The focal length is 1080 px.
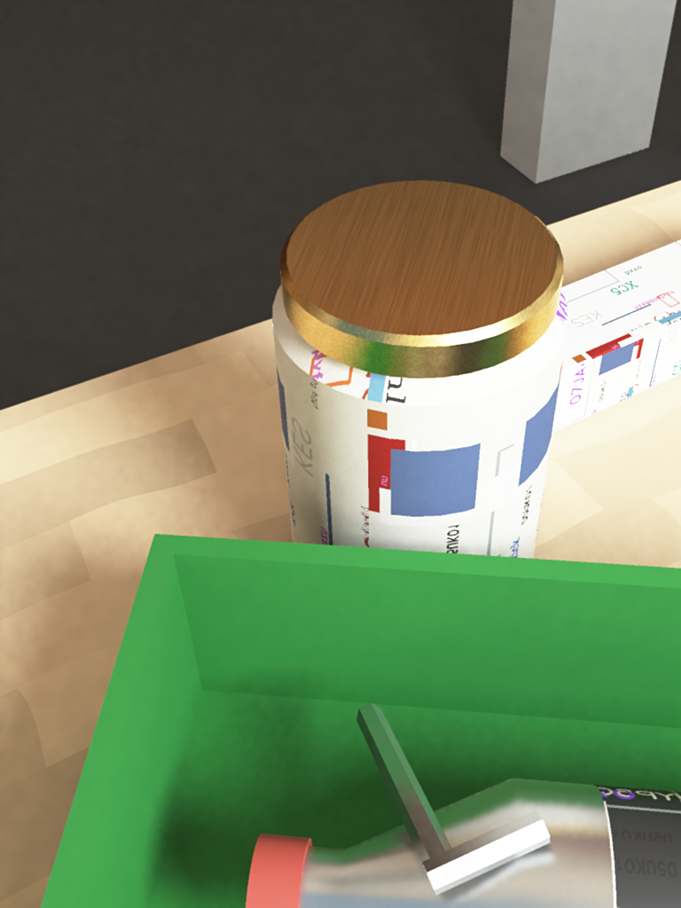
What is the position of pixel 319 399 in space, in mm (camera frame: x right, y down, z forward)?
(-6, -15, 307)

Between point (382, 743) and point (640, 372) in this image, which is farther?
point (640, 372)

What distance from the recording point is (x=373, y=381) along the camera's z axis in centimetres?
29.6

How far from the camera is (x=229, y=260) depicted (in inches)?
76.55

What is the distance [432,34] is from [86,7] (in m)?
0.892

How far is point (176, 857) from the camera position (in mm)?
328

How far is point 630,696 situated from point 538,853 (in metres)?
0.103

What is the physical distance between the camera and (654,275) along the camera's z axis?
1.573 feet

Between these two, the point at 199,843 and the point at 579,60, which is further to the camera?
the point at 579,60

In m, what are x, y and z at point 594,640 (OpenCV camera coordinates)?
(0.076, 0.056, 0.326)

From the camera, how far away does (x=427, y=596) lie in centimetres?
32.0

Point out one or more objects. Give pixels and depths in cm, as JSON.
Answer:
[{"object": "hex key", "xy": [427, 827], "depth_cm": 26.2}]

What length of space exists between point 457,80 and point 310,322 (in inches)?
89.71

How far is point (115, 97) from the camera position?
7.878 ft

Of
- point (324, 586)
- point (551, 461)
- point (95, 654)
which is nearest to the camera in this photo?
point (324, 586)

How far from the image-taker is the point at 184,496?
0.440 m

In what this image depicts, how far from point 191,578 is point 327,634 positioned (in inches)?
1.84

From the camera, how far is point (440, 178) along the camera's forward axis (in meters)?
2.121
